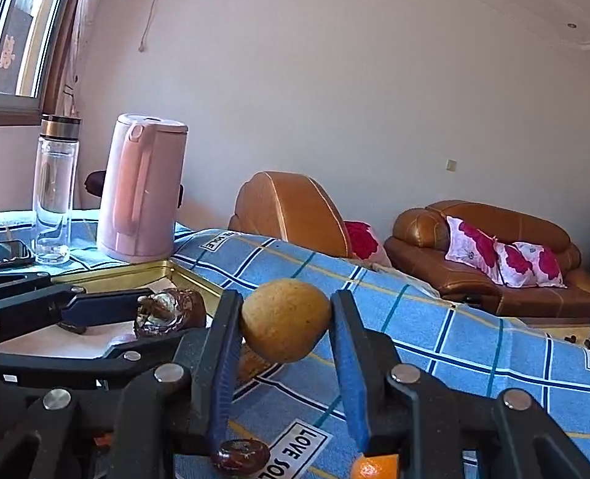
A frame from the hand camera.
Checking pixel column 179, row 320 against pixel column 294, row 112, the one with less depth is pixel column 179, row 320.
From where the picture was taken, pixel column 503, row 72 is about 2.73 metres away.
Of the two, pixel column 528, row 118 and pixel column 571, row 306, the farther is pixel column 528, row 118.
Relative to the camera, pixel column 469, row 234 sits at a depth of 2.42 metres.
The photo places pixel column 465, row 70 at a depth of 2.67 metres.
